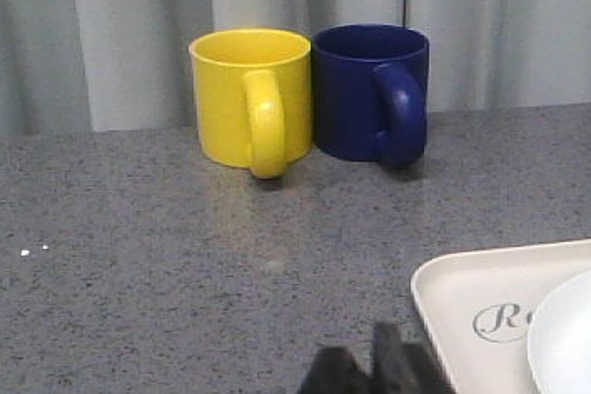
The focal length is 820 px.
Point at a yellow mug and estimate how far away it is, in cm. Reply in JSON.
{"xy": [252, 70], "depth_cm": 56.4}
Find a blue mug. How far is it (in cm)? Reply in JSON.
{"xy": [371, 67], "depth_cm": 57.2}
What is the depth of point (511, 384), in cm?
39.6
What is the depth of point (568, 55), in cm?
69.6
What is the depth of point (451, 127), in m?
0.673
